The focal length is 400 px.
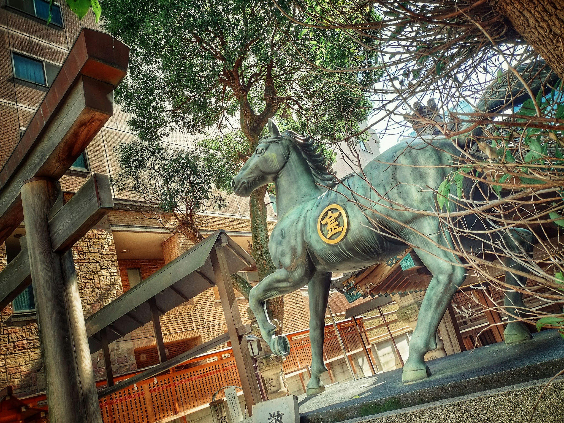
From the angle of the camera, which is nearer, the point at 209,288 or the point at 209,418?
the point at 209,418

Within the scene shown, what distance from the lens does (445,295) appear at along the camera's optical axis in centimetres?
262

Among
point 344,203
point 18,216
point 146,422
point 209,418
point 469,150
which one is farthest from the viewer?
point 209,418

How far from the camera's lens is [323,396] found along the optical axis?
3.72 meters

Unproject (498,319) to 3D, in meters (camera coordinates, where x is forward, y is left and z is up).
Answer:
(7.69, -4.12, -2.05)

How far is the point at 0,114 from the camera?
449 inches

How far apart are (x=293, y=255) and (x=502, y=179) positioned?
161 centimetres

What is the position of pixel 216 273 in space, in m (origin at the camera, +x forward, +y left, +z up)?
(5.79, 0.94, -0.89)

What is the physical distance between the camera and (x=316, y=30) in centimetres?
682

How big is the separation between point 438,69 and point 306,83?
8.08m

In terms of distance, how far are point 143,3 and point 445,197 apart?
30.9 feet

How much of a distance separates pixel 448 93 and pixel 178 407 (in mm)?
9018

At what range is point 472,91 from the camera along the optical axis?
2.21 meters

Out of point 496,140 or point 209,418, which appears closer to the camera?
point 496,140

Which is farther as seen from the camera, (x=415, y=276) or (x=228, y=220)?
(x=228, y=220)

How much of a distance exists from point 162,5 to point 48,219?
6848 mm

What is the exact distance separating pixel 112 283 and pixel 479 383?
37.4ft

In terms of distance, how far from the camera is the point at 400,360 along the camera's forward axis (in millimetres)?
14852

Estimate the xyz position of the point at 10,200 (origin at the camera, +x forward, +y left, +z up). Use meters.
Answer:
(3.81, 2.57, 0.10)

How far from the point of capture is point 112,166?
522 inches

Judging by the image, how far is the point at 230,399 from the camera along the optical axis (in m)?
6.29

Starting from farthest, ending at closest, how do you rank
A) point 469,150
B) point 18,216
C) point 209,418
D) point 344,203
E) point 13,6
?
point 13,6 > point 209,418 > point 18,216 > point 344,203 > point 469,150

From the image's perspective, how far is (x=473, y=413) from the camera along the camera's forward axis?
79.2 inches
